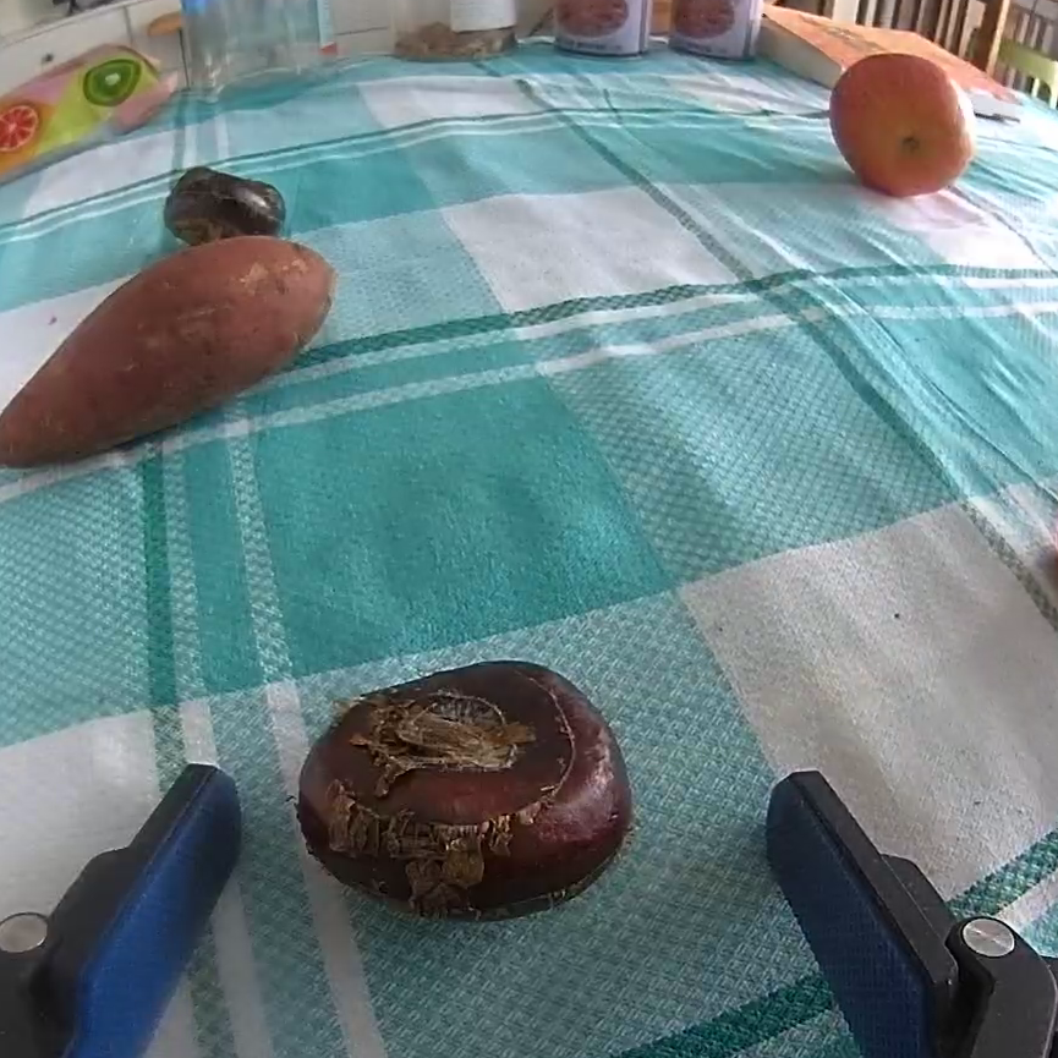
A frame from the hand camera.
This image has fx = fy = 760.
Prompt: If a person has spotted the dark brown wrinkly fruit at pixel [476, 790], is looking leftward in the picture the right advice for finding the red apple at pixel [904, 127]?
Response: no

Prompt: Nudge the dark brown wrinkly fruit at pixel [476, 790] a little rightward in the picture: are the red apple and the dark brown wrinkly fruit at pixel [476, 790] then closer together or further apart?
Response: closer together

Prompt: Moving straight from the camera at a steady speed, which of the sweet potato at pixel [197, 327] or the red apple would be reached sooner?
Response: the sweet potato

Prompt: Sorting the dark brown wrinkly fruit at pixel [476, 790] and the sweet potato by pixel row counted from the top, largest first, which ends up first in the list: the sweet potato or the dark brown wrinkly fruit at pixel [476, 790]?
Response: the dark brown wrinkly fruit

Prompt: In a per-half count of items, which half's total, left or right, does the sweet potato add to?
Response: left

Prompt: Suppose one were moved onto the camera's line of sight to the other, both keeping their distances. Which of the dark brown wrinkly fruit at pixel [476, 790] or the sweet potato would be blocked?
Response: the sweet potato

